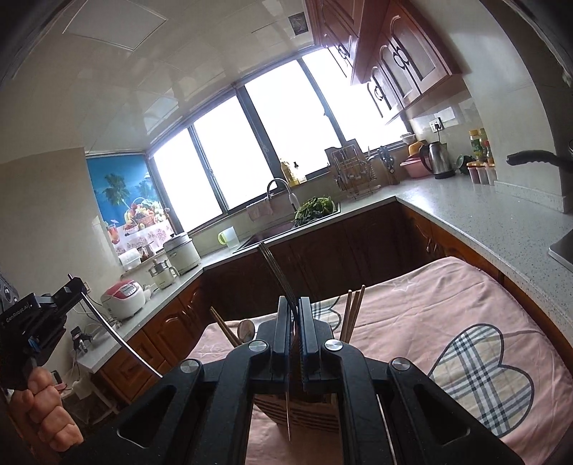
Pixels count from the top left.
> Pixel (360, 365) or pixel (147, 168): which one is nearer the camera?
Pixel (360, 365).
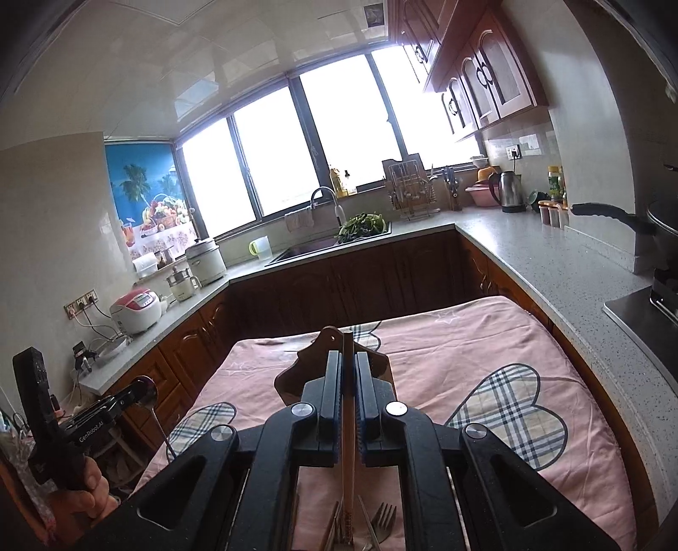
> Pixel (193, 184) or pixel (202, 375): which one is nearer the camera?
Pixel (202, 375).
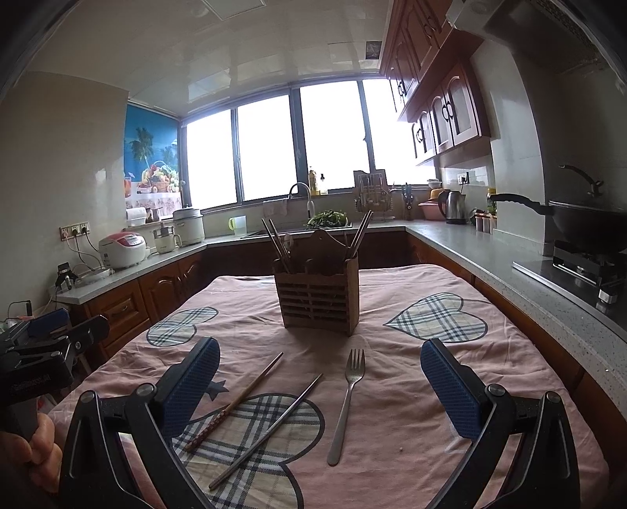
> Pixel (384, 379) or pixel (412, 230): which one is nearer the camera?
Pixel (384, 379).
